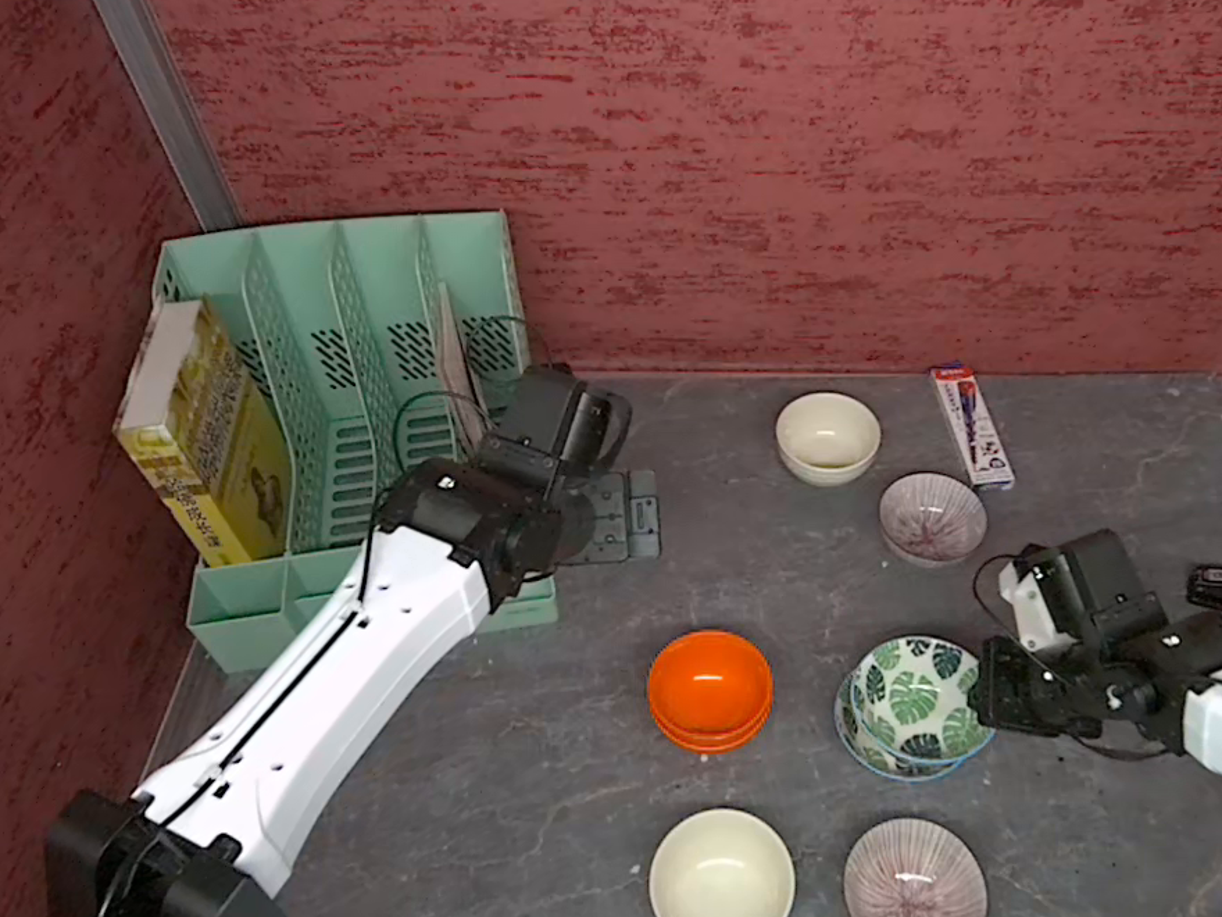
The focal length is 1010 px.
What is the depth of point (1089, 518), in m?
1.110
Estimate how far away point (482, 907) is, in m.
0.839
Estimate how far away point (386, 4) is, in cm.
91.1
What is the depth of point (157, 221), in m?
0.979
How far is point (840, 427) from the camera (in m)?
1.130
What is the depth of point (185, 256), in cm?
97.3
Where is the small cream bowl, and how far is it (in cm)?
(825, 436), 112.9 cm
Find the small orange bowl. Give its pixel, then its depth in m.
(708, 689), 0.954 m
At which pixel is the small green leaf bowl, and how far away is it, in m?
(907, 710), 0.879 m
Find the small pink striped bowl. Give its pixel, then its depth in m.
(925, 518), 1.084 m
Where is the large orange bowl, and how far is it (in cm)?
(699, 712), 90.8 cm
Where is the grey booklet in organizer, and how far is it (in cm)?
(470, 413), 104.3 cm
